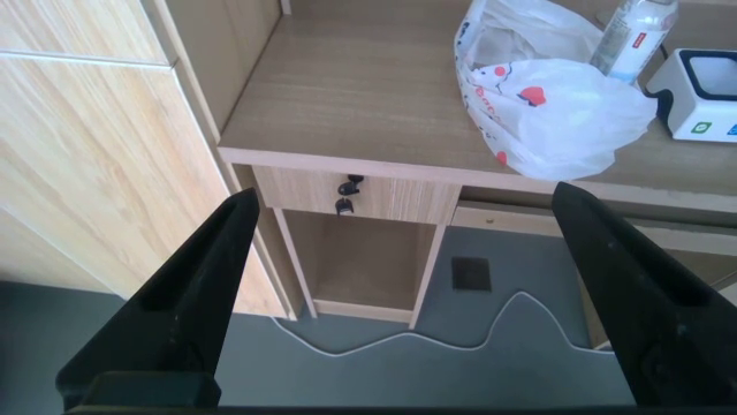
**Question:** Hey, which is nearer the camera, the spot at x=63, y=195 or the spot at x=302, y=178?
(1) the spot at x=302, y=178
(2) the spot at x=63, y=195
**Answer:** 1

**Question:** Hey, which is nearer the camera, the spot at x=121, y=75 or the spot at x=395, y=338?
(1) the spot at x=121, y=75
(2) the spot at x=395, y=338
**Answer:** 1

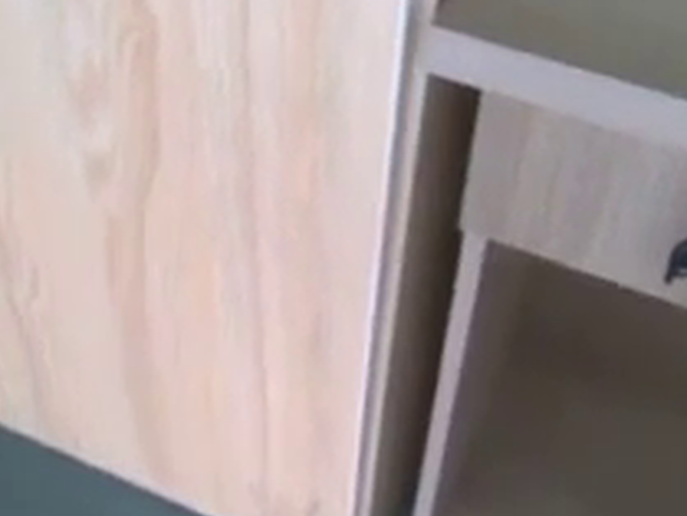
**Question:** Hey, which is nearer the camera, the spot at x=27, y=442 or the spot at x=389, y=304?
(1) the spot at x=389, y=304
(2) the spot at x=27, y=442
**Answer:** 1

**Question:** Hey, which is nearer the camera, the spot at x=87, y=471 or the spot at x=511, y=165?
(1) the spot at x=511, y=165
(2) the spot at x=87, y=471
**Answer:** 1

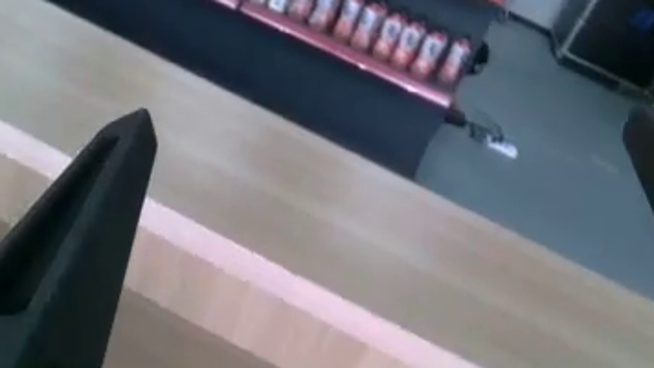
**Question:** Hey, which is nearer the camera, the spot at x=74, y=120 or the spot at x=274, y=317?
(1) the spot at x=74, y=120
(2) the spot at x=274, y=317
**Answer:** 1

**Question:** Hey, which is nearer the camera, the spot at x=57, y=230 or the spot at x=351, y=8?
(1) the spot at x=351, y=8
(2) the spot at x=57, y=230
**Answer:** 2

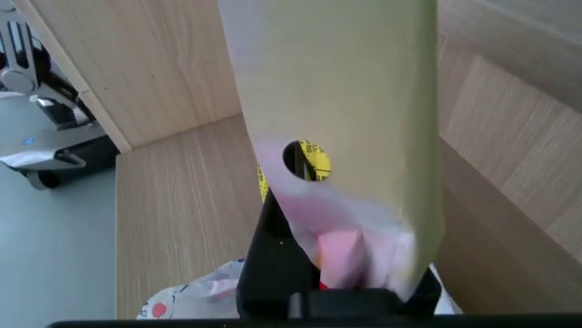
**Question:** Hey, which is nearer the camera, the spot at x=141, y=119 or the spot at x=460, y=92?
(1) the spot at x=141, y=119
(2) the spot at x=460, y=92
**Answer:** 2

